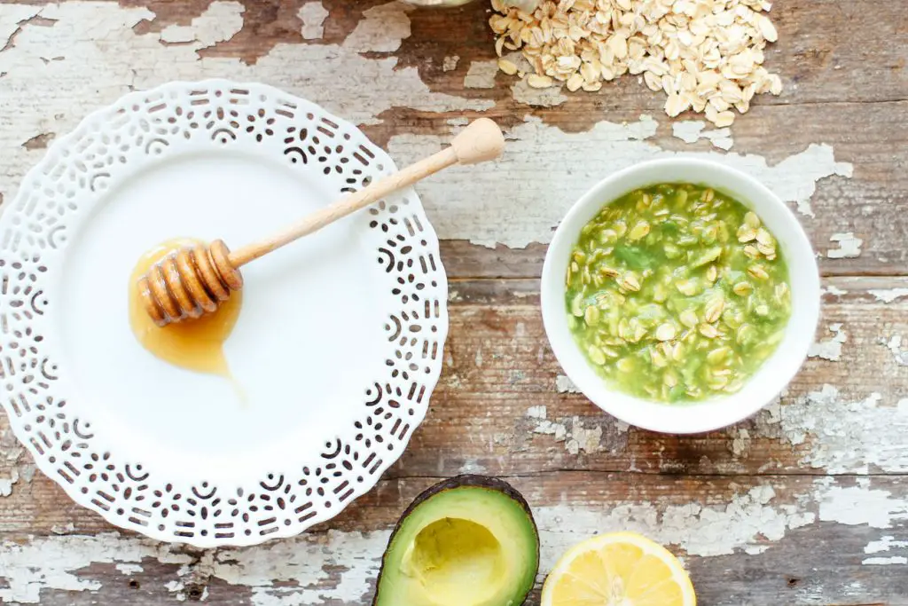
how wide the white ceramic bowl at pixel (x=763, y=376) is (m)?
0.116 m wide.
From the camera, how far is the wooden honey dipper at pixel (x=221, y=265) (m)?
That's 0.545 m.
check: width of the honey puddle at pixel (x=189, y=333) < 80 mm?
yes
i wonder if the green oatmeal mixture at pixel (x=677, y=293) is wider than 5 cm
yes
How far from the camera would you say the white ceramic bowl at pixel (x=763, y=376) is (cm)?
The depth is 54.9 cm.
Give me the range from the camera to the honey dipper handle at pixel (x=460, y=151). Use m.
About 0.551 m.
